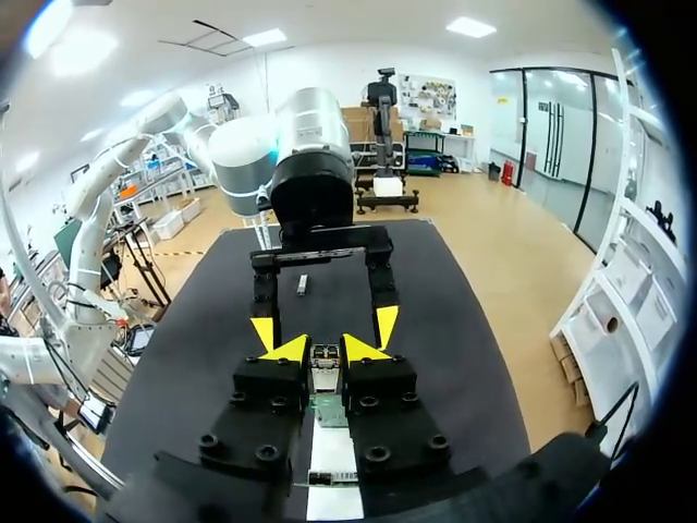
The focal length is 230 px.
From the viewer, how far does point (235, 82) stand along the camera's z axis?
293.2 centimetres

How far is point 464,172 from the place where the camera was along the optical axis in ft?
11.883

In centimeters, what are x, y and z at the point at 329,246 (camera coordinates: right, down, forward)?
(-0.4, -0.6, 20.2)

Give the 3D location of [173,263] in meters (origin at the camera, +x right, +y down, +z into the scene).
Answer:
(-1.700, 0.100, 2.021)

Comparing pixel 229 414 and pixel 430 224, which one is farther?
pixel 430 224

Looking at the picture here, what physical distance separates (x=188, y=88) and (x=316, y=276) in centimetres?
479.9

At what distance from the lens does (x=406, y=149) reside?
3.470 meters

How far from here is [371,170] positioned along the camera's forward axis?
10.710ft

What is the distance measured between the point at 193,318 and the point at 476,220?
258.8cm

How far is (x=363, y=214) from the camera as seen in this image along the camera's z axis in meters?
2.420

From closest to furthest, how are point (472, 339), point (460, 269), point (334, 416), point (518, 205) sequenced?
point (334, 416), point (472, 339), point (460, 269), point (518, 205)

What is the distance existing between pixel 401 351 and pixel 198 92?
487.7 centimetres

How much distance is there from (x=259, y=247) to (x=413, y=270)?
0.403m

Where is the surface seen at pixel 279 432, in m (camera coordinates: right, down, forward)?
(-0.019, 0.062, 0.060)

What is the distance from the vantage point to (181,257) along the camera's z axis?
82.47 inches

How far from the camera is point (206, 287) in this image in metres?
0.489

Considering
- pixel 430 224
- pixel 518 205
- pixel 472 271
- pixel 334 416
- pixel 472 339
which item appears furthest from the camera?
pixel 518 205

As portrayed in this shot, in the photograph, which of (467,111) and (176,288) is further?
(467,111)

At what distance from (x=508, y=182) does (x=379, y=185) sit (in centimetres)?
286.8

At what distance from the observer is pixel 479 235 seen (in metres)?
1.907

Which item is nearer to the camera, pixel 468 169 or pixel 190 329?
pixel 190 329

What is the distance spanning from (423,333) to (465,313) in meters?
0.100

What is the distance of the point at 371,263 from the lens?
205 millimetres
